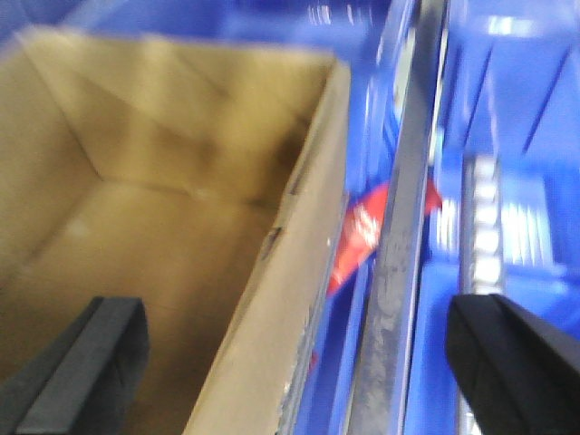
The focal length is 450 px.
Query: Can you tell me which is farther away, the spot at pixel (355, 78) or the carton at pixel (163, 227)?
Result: carton at pixel (163, 227)
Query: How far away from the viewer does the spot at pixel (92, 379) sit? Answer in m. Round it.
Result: 0.08
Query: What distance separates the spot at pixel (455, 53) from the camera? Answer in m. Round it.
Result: 0.45
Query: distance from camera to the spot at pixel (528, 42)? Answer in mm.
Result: 420
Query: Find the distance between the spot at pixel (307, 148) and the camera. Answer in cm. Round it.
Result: 29
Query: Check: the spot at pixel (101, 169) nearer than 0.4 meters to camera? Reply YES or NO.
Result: NO
